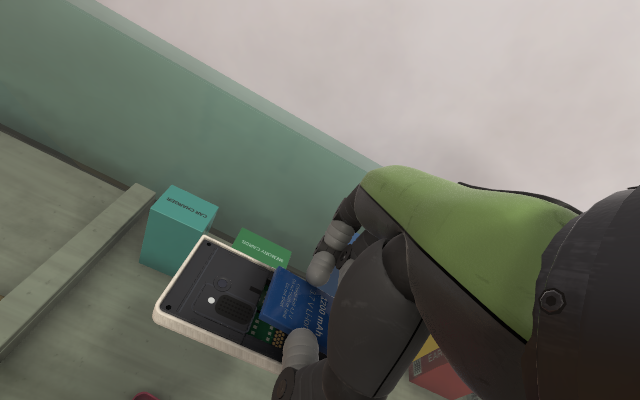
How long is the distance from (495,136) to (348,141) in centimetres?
17.7

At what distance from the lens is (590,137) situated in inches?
14.19

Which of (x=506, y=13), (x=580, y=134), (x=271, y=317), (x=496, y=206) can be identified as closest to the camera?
(x=496, y=206)

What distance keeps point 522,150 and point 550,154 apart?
0.03 meters

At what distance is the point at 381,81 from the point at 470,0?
4.35 inches

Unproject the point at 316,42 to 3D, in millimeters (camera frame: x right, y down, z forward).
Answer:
(-4, -176, 352)

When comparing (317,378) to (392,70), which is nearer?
(317,378)

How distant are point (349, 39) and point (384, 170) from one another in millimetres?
272

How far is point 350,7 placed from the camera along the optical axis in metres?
0.33

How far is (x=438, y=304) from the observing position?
6.8cm

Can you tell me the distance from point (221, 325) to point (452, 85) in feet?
1.11

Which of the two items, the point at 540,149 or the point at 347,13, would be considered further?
the point at 540,149

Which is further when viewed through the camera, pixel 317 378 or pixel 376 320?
pixel 317 378

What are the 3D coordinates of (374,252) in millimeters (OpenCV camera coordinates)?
(16, 15, 92)

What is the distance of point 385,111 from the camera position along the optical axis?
385mm

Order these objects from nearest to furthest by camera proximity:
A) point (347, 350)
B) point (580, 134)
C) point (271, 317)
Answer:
point (347, 350) < point (271, 317) < point (580, 134)

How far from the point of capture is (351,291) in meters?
0.09

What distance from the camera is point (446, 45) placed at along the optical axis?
0.33 meters

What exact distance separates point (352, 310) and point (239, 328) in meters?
0.09

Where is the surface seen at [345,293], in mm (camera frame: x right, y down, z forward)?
(8, 28, 94)

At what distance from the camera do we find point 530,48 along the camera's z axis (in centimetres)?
32.0

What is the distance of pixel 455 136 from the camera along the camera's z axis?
388 millimetres

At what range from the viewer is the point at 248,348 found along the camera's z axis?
155mm
